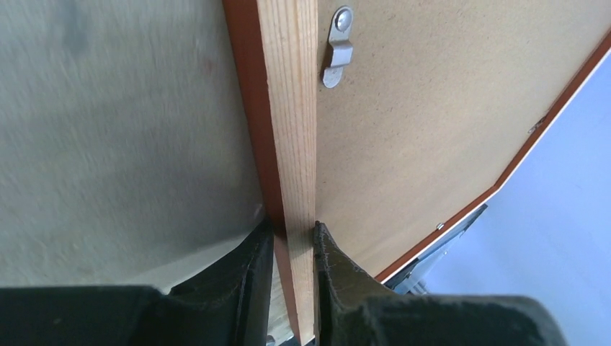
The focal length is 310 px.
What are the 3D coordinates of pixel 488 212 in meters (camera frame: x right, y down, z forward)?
(0.338, 0.069, 0.584)

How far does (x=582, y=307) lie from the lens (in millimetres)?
500

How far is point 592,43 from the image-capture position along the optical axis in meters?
0.258

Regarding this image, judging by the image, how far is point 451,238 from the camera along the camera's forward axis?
0.591 metres

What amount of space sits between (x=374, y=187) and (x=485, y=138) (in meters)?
0.133

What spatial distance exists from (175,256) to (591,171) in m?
0.554

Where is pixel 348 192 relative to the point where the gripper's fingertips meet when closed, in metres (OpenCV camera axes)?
(0.028, -0.016, 0.015)

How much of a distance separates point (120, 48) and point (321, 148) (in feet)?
0.247

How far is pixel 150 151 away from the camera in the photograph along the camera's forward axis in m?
0.085

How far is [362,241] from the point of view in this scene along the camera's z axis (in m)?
0.237

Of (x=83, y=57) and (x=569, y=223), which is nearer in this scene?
(x=83, y=57)

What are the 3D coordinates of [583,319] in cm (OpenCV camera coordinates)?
(45.0, 23.6, 50.4)

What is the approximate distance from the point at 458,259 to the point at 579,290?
20.8cm

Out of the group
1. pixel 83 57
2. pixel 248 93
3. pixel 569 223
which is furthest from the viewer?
pixel 569 223

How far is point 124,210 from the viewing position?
0.305 feet

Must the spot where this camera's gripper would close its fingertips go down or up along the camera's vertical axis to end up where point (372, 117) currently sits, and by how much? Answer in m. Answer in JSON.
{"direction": "up", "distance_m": 0.049}

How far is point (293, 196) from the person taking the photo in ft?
0.389

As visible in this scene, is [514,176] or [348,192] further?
[514,176]

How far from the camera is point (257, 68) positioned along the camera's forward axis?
0.250 feet

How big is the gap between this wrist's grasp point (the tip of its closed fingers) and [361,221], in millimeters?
70

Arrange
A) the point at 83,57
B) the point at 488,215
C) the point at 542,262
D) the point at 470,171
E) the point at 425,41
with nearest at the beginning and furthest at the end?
the point at 83,57 → the point at 425,41 → the point at 470,171 → the point at 542,262 → the point at 488,215

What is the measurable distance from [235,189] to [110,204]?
41 millimetres

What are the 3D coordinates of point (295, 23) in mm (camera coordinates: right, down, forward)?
(-4, -35, 71)

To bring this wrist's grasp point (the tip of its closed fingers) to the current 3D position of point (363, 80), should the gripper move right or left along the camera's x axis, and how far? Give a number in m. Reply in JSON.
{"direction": "right", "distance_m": 0.027}

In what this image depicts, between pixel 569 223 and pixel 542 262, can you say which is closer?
pixel 569 223

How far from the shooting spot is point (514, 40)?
16.5 centimetres

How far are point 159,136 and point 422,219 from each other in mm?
283
